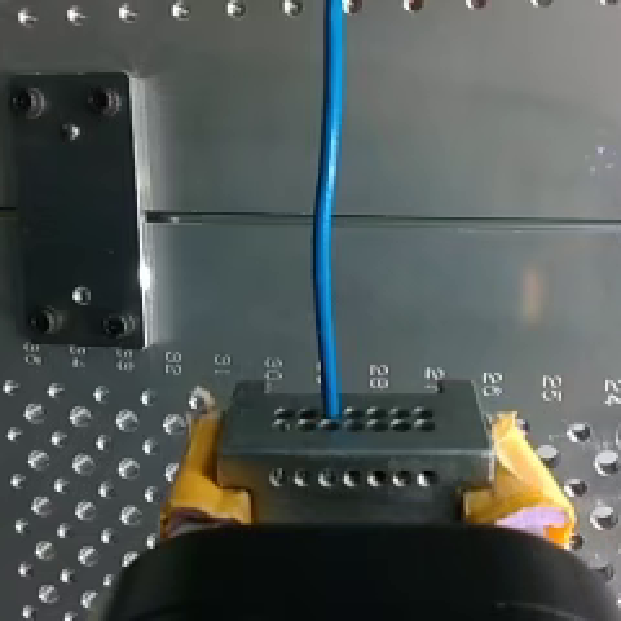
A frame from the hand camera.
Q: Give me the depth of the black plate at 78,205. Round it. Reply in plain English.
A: The black plate at 78,205 is at a depth of 29 centimeters.
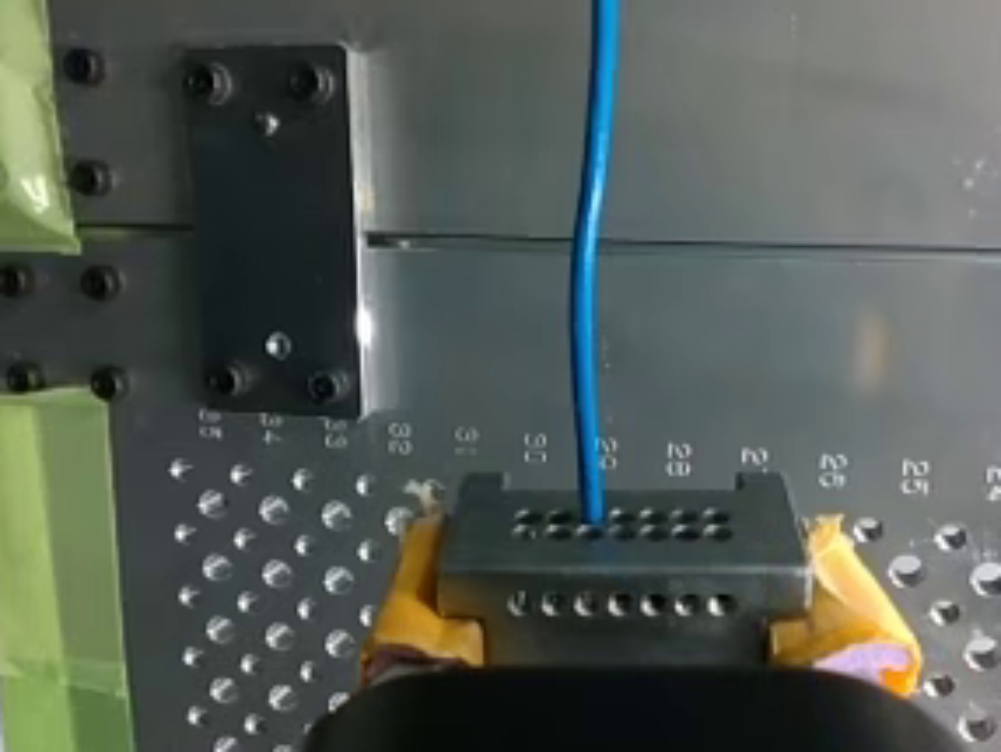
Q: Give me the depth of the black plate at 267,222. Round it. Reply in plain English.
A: The black plate at 267,222 is at a depth of 29 centimeters.
